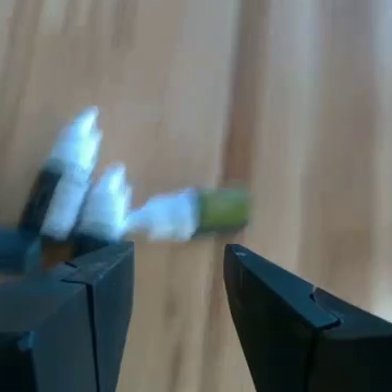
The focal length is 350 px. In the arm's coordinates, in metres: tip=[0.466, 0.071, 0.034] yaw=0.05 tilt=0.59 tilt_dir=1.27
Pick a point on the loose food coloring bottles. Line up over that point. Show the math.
Loose food coloring bottles: pixel (56, 208)
Spot straight below the gripper: (155, 260)
Gap right in the picture ≈ -0.039 m
Gap up in the picture ≈ 0.017 m
Picture right, in the arm's axes = (cos(yaw), sin(yaw)) = (cos(0.05), sin(0.05)) = (0.999, 0.050)
Picture up, in the arm's axes = (-sin(yaw), cos(yaw)) = (-0.050, 0.999)
Move = gap right · picture right + gap up · picture up = -0.039 · (0.999, 0.050) + 0.017 · (-0.050, 0.999) = (-0.040, 0.015) m
Goal = tip + move = (0.466, 0.071) + (-0.040, 0.015) = (0.426, 0.086) m
Distance to move = √((-0.040)² + 0.015²) = 0.043 m
Lined up before moving (within 0.02 m)? 0.043 ≥ 0.02, so no
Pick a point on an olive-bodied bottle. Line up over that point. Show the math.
Olive-bodied bottle: pixel (205, 208)
Spot straight below the gripper: (155, 260)
Gap right in the picture ≈ 0.018 m
Gap up in the picture ≈ 0.021 m
Picture right, in the arm's axes = (cos(yaw), sin(yaw)) = (cos(0.05), sin(0.05)) = (0.999, 0.050)
Picture up, in the arm's axes = (-sin(yaw), cos(yaw)) = (-0.050, 0.999)
Move = gap right · picture right + gap up · picture up = 0.018 · (0.999, 0.050) + 0.021 · (-0.050, 0.999) = (0.017, 0.022) m
Goal = tip + move = (0.466, 0.071) + (0.017, 0.022) = (0.483, 0.093) m
Distance to move = √(0.017² + 0.022²) = 0.028 m
Lined up before moving (within 0.02 m)? 0.028 ≥ 0.02, so no
